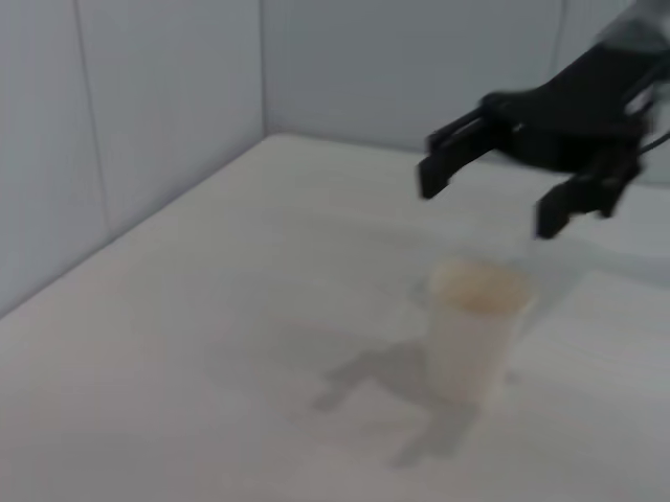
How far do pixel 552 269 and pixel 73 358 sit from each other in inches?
17.08

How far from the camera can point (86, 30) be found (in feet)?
1.77

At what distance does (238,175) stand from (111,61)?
9.56 inches

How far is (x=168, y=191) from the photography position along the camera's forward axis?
0.71 m

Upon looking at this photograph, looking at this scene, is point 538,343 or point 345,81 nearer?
point 538,343

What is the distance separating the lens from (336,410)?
0.43 meters

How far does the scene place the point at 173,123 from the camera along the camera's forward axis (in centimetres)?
70.2

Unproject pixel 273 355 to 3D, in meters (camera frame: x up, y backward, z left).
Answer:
(-0.077, -0.480, 0.041)

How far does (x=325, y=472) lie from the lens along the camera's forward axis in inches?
15.08

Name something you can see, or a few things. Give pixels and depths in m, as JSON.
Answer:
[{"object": "cup", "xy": [475, 329], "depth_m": 0.406}]

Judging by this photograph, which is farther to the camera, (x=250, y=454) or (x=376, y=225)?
(x=376, y=225)

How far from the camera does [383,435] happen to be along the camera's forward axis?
0.41m

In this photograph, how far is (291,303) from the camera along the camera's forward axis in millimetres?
544

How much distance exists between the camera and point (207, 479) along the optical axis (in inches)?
14.72

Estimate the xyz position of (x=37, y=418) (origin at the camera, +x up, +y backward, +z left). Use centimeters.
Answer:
(-10.6, -41.1, 18.5)

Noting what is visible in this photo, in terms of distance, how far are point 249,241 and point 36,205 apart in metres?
0.20

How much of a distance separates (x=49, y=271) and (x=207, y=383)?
20.1 centimetres

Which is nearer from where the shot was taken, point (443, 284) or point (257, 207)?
point (443, 284)
